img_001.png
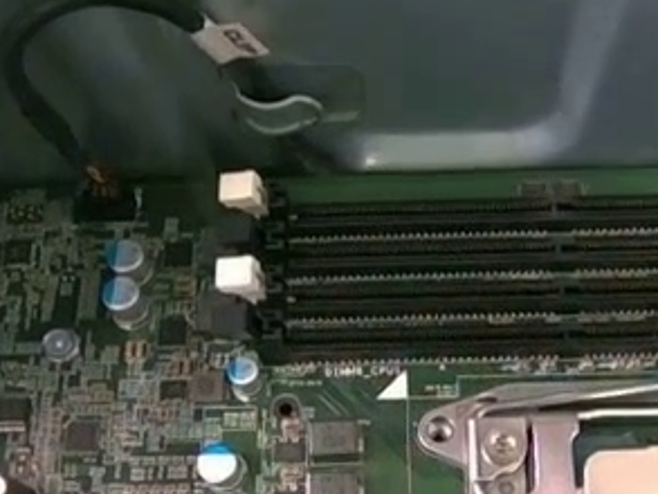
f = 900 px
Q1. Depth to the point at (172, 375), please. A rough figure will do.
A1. ~19 cm.

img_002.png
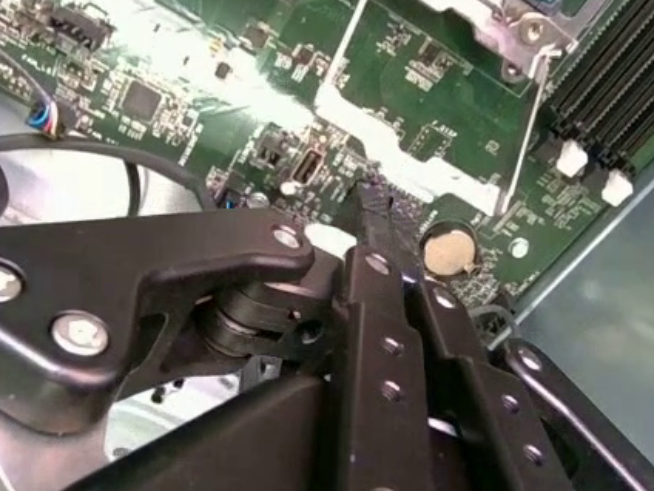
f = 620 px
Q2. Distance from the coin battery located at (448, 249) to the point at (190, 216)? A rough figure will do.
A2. ~14 cm.

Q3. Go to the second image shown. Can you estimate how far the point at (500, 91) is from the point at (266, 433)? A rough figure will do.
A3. ~16 cm.

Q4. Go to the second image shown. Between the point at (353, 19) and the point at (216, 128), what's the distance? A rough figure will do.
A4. ~6 cm.

